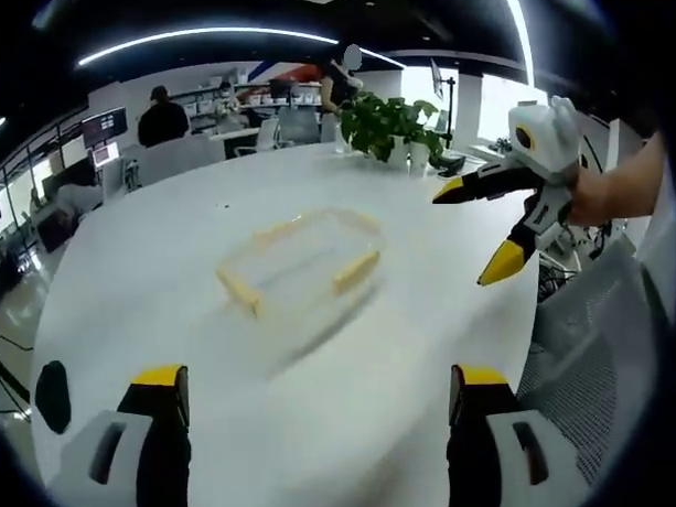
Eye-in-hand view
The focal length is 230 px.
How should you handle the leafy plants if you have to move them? Hold the pot gently, keeping it upright.
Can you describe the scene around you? I'm looking over a large white table in an office, with a clear container that has pale yellow pieces along its edges in the middle. Another gripper with yellow-tipped fingers is held over the table on the right, near some leafy green plants. Further back there are people, chairs, shelves and monitors under bright strip lights.
The white table located at column 149, row 279 is how far from the camera in centimetres? Just the number. 26.7
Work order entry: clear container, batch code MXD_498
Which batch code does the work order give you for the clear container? The batch code is MXD_498.
Any idea how far pixel column 468, row 292 is from the point located at column 386, row 119 in centimetres? Just the number. 60.1
